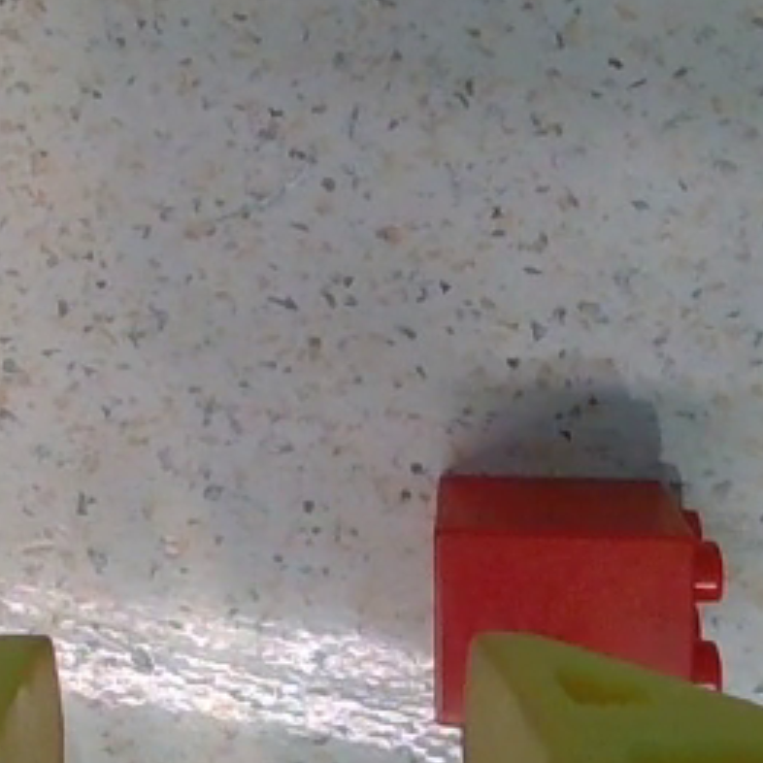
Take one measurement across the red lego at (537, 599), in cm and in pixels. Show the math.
Actual size ≈ 4.1 cm
Endpoints: (438, 599), (712, 599)
Size in the image = 712 - 438 = 274 px
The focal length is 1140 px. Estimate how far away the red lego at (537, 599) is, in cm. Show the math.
Depth = focal length * actual size / size in the image = 1140 * 4.1 / 274 = 17.1 cm
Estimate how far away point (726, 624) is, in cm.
19.7
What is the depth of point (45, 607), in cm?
22.2
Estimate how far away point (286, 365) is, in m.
0.208
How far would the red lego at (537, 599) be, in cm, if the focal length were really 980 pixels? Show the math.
Depth = focal length * actual size / size in the image = 980 * 4.1 / 274 = 14.7 cm
